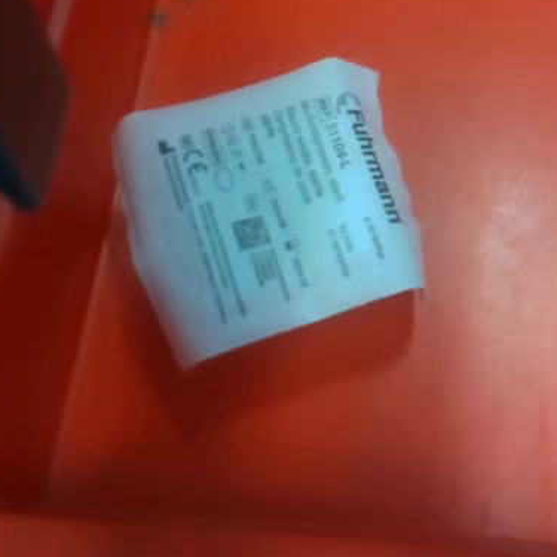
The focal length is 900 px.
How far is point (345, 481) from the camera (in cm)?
23.5
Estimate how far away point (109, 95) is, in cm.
26.0
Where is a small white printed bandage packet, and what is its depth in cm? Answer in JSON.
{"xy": [263, 192], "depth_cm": 23.7}
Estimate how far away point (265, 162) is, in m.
0.24
